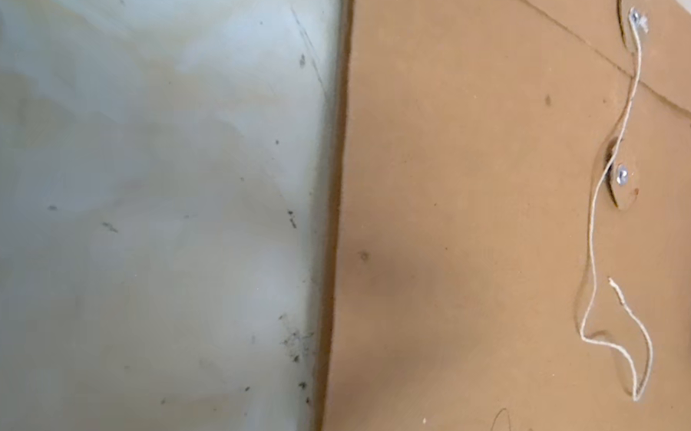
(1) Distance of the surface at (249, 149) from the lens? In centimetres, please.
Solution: Around 10.2 centimetres
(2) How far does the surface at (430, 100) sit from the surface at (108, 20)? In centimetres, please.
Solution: Around 6.5 centimetres
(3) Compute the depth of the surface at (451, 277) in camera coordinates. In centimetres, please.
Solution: Around 12.5 centimetres
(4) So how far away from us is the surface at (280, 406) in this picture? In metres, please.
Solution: Around 0.101 metres
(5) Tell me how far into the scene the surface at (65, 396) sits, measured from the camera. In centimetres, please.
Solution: Around 8.5 centimetres
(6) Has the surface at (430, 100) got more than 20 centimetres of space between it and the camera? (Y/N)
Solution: N
